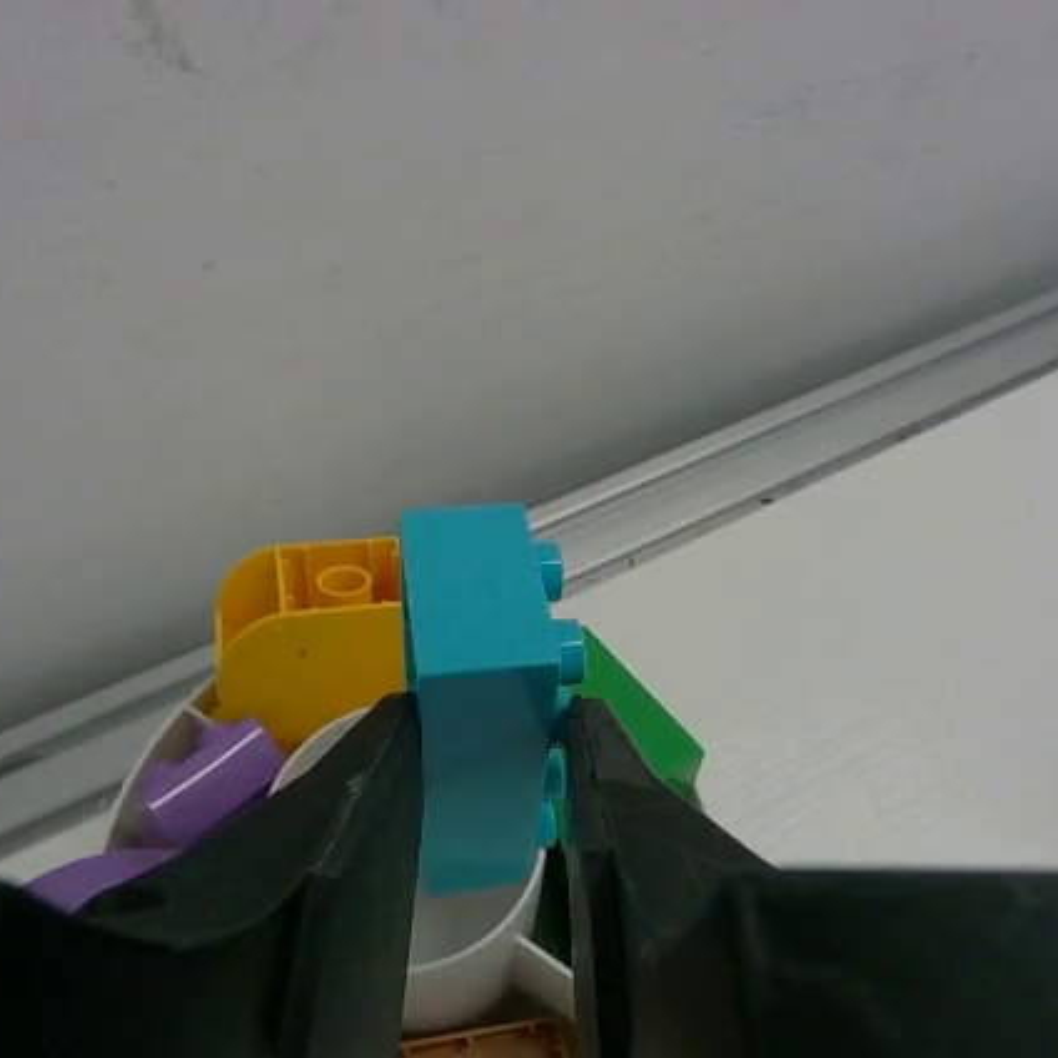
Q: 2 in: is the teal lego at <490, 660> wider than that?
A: No.
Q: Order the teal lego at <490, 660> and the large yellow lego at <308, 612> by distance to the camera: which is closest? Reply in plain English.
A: The teal lego is nearer.
